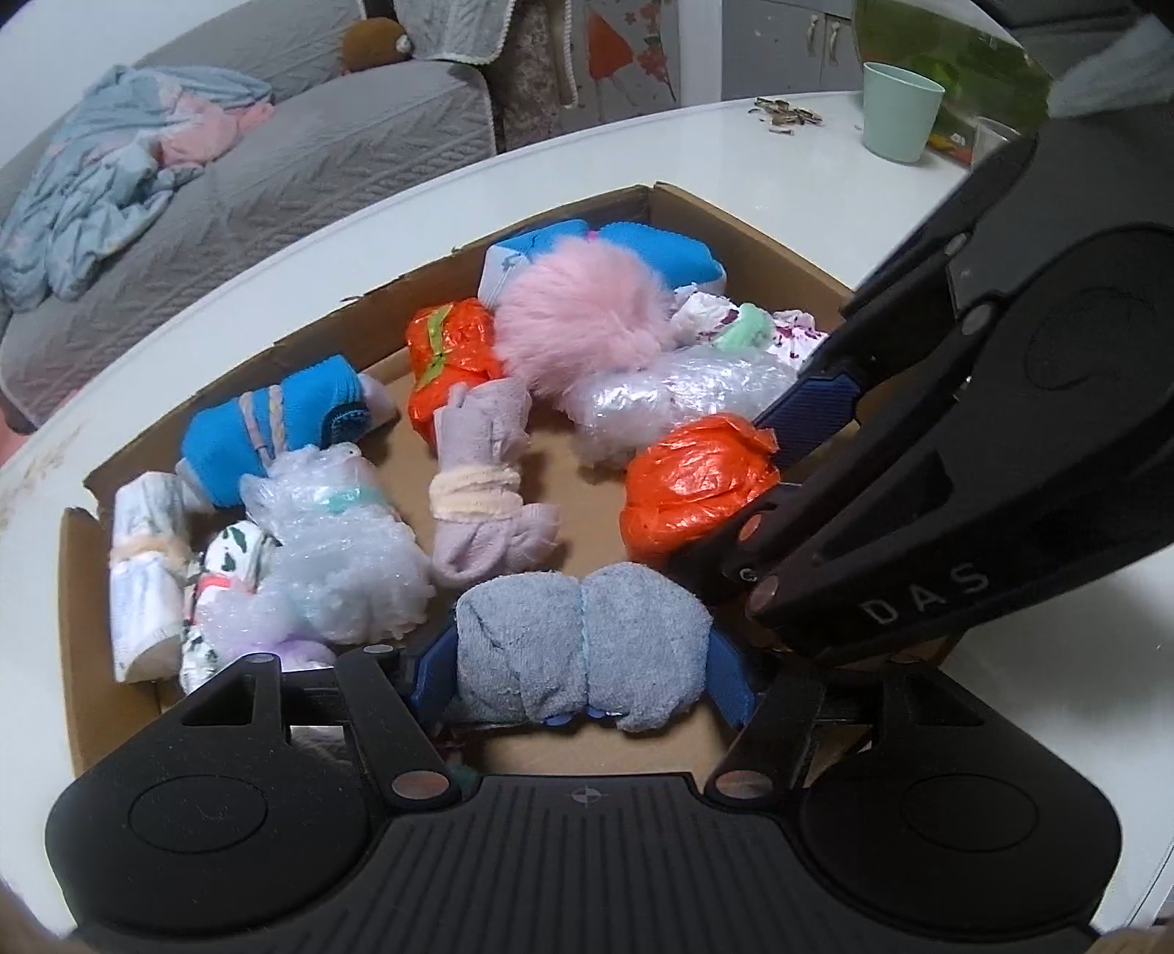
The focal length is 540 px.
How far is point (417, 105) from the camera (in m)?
0.64
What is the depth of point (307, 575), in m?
0.14
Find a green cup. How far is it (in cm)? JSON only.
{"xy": [910, 117], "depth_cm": 27.6}
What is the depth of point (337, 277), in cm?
27.6
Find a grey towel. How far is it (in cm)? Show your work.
Position in the image: (621, 641)
Opposite edges: (459, 637), (706, 651)
Apparent span = √((706 - 459)² + (651 - 637)²) = 247 px
True span ≈ 6.1 cm
Depth = focal length · true span / apparent span = 540 · 6.1 / 247 = 13.3 cm
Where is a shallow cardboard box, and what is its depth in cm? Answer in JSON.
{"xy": [409, 472], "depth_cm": 20.0}
